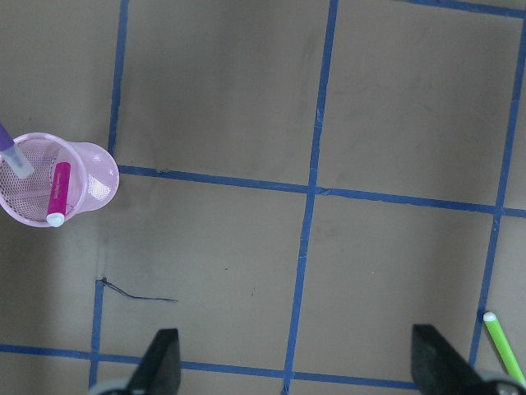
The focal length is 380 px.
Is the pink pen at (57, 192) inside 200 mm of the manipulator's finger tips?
No
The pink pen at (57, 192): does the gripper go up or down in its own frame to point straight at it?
Up
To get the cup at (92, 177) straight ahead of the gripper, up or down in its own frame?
Up
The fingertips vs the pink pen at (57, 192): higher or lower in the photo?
Lower
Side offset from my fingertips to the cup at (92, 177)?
Left by 18.5 cm
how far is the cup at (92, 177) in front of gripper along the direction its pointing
23.0 cm
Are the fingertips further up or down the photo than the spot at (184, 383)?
Up
